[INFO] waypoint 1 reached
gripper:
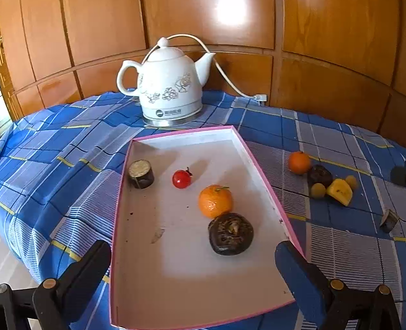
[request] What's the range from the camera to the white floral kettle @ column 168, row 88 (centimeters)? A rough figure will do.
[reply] ~39 centimeters
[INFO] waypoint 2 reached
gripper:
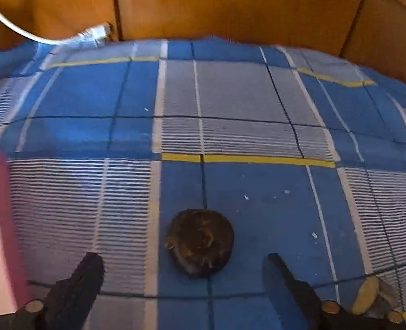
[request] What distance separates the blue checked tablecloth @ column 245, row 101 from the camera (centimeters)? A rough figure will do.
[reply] ~26 centimeters
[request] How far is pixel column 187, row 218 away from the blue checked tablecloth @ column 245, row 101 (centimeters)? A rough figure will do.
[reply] ~16 centimeters
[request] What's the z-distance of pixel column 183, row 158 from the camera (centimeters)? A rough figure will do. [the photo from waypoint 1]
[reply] ~33 centimeters
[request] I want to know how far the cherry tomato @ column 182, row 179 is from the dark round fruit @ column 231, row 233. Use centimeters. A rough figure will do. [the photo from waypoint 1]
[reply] ~11 centimeters
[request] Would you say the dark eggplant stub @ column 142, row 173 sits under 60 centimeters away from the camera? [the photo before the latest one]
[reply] yes
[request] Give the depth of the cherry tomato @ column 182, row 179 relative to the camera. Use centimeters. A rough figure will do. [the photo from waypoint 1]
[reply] ~27 centimeters
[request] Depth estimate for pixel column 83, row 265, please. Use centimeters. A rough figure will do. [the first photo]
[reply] ~7 centimeters
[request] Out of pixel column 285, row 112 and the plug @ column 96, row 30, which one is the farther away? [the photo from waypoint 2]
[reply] the plug @ column 96, row 30
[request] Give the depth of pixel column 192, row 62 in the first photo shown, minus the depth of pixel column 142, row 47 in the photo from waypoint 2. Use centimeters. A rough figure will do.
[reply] 10 centimeters
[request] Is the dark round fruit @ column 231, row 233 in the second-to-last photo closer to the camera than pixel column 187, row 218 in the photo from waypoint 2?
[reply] no
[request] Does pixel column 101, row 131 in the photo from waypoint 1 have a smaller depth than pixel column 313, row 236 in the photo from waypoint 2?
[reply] no
